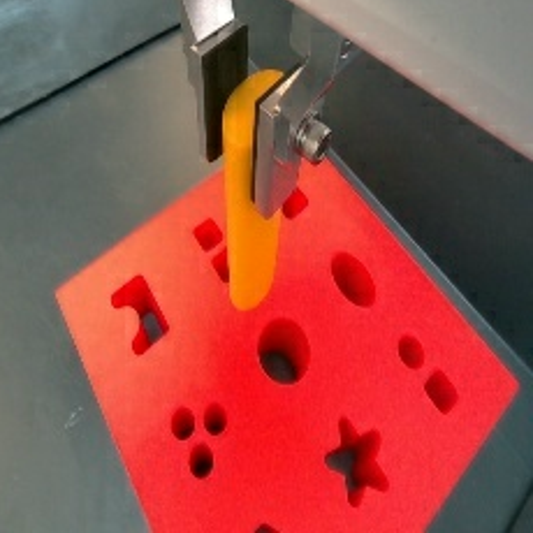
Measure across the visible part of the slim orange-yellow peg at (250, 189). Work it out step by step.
Real size ≈ 11.1 cm
Edges: (249, 307), (252, 75)
Apparent size = √((252 − 249)² + (307 − 75)²) = 232 px
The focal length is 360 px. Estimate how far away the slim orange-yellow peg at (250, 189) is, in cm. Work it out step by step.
Distance = focal length × real size ÷ apparent size = 360 × 11.1 ÷ 232 = 17.2 cm
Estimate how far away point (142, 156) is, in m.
0.375
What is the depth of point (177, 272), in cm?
26.6
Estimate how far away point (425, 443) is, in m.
0.222
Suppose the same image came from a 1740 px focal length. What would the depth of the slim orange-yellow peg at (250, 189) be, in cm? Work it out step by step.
Distance = focal length × real size ÷ apparent size = 1740 × 11.1 ÷ 232 = 83.2 cm
